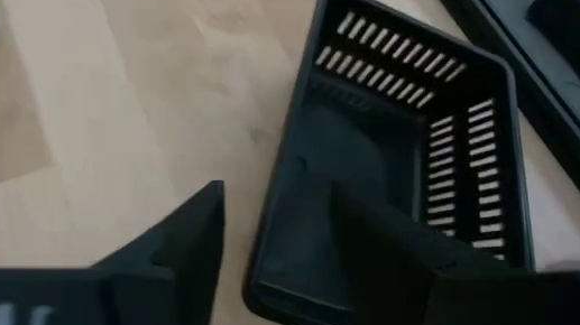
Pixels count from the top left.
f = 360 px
Q: Check whether the end effector's approach axis comes within 2 in of the black basket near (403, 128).
A: No
Q: find the forward offset of the black basket from the fingertips along the approach axis
In inches, please. Reply in plain English.
A: The black basket: 4.2 in.
